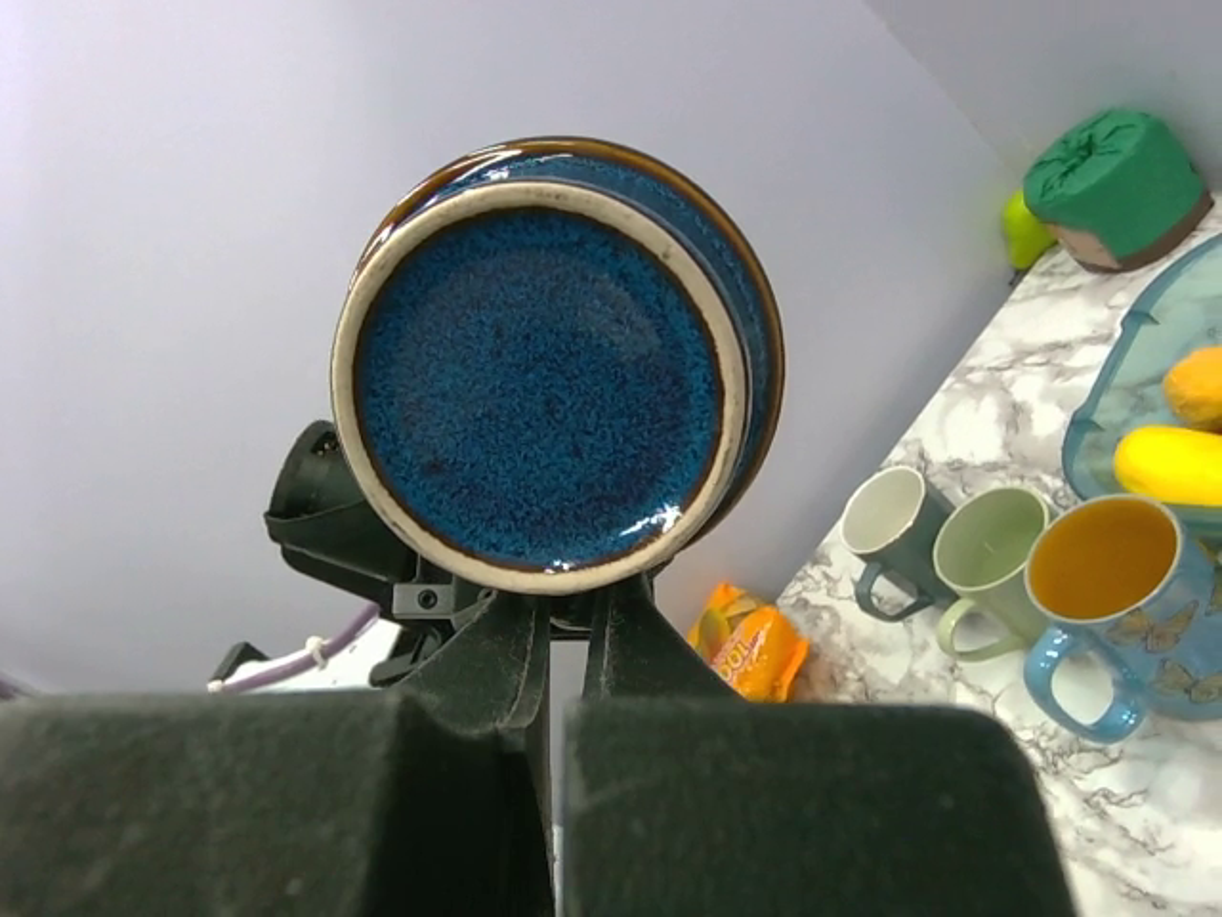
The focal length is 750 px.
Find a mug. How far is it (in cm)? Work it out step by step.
Location: (1117, 574)
Edge pixels: (1122, 495), (1122, 736)
Size in the image = 736 - 495 = 241 px
Real size: about 14.2 cm
Distance from the camera = focal length * real size / size in the image = 750 * 14.2 / 241 = 44.2 cm
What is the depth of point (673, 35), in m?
0.72
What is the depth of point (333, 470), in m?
0.29
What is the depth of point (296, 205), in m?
0.67
